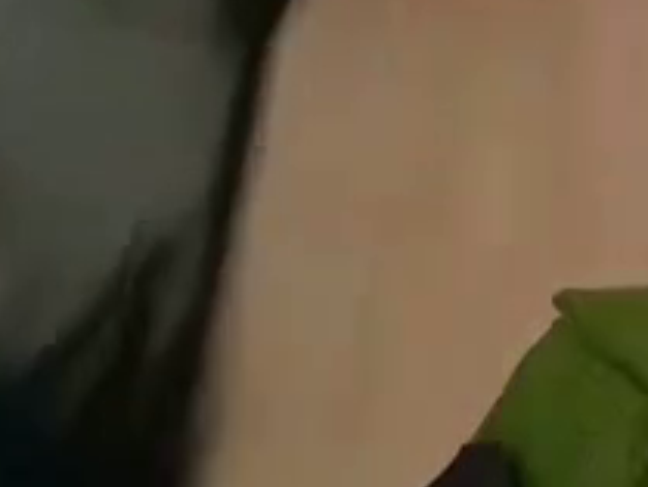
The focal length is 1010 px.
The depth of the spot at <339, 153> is 43.9 cm.
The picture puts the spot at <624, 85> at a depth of 37.9 cm.
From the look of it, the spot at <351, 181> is 42.3 cm from the camera.
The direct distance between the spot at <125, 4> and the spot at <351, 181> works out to 26.0 cm.
